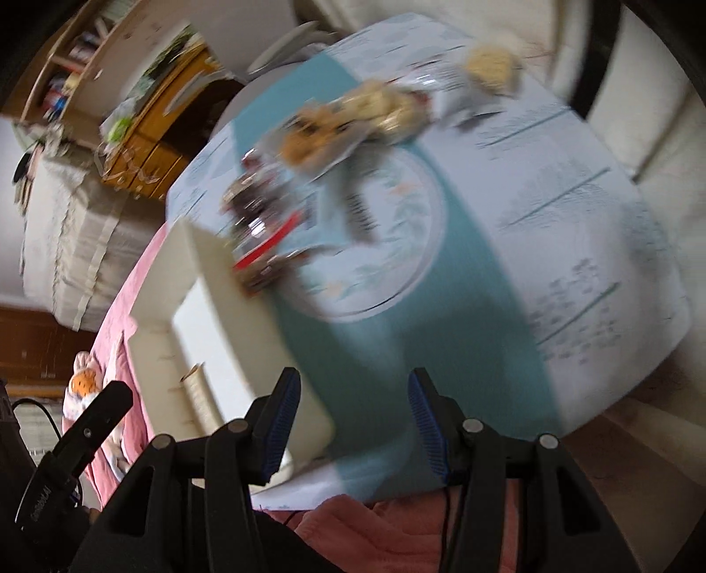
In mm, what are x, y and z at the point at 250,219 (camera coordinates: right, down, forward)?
(-107, -86, 256)

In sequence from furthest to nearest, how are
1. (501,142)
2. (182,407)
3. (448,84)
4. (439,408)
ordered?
(182,407)
(501,142)
(448,84)
(439,408)

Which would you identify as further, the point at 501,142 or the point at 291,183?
the point at 291,183

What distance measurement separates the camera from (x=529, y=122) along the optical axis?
0.660ft

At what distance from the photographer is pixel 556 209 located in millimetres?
191

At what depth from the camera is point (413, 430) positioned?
0.749ft

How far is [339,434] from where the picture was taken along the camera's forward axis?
257mm

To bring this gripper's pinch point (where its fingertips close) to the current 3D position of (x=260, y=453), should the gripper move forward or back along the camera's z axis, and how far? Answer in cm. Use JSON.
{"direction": "back", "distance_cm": 6.1}

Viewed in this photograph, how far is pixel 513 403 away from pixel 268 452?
0.211 m

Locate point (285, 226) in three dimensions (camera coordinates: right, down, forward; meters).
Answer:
(-0.066, -0.074, 0.248)

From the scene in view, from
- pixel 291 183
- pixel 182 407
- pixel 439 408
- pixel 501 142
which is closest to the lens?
pixel 439 408

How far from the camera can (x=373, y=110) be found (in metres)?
0.234

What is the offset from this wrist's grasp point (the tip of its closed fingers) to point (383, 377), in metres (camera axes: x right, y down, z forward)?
(0.026, 0.033, 0.116)

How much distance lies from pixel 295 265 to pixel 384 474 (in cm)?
24.5

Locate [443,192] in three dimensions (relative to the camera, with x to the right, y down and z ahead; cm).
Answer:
(8.7, -10.8, 23.8)

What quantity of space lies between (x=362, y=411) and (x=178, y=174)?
1.484m

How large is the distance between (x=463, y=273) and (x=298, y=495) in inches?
12.42

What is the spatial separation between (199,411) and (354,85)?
536 millimetres

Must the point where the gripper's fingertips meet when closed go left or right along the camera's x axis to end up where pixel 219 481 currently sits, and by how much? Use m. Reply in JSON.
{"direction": "left", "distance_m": 0.036}

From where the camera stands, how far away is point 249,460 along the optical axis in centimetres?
6.4

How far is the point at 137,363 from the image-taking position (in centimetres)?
32.0

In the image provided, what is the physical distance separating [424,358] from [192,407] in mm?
358

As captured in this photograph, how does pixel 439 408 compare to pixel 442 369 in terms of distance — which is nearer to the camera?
pixel 439 408

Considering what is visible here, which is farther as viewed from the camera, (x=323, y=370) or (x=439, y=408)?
(x=323, y=370)

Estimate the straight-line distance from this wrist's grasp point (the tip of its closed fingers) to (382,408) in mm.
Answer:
132

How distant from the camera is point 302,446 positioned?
198mm

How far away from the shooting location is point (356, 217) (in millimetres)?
272
